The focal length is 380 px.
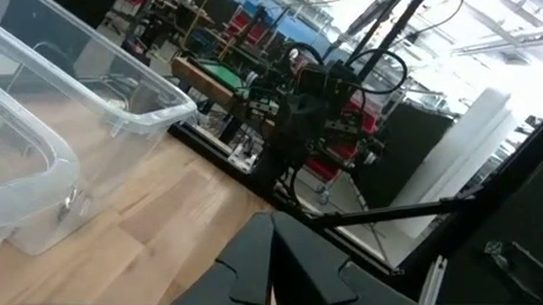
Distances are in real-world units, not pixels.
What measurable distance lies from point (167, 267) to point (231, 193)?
0.983ft

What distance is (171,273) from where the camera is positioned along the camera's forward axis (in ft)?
1.264

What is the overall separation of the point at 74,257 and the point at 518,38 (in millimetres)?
5268

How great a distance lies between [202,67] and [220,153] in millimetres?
1229

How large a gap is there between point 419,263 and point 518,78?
15.609 ft

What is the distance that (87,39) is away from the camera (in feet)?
1.397

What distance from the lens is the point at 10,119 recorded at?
0.197 meters

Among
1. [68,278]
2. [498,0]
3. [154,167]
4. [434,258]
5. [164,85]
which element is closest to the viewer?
[68,278]

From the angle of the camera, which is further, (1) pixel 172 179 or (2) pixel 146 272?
(1) pixel 172 179

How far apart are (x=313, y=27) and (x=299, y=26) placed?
0.192m

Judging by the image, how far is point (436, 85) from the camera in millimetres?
5107

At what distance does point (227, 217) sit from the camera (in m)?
0.587

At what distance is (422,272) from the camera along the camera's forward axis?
777 millimetres

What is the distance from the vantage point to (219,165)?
0.766m

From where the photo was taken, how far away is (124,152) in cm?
32.2

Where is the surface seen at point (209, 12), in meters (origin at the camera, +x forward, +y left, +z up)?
(5.307, 0.880, 1.948)

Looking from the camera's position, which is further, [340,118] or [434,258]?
[434,258]

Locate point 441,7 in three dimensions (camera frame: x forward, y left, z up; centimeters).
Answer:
(484.8, -204.2, 175.5)

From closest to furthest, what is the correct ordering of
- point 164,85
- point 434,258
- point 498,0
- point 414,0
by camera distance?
point 164,85
point 434,258
point 414,0
point 498,0

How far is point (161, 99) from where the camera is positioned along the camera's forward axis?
42.1 cm

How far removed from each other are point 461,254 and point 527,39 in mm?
4608

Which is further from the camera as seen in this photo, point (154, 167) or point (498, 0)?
point (498, 0)

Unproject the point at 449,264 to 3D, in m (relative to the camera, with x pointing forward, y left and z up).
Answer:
(0.772, -0.348, -0.221)
